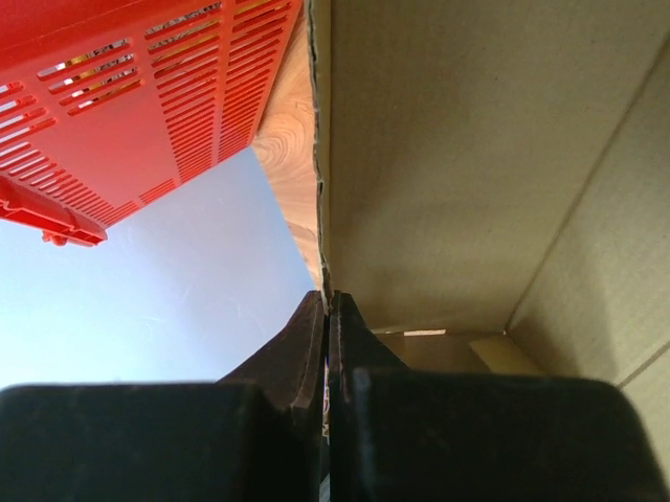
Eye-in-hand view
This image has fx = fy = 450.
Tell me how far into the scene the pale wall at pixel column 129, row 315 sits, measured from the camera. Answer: 65.4cm
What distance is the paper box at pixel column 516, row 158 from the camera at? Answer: 16.0cm
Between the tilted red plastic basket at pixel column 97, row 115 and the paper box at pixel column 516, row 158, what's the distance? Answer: 22.6cm
